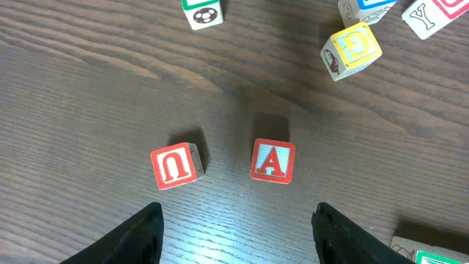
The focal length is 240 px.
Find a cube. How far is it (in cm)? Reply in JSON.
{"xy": [178, 169], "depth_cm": 17.9}
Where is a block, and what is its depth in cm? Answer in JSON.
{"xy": [350, 50], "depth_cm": 17.9}
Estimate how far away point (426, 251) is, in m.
0.16
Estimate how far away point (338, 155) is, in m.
0.20
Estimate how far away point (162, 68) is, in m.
0.22
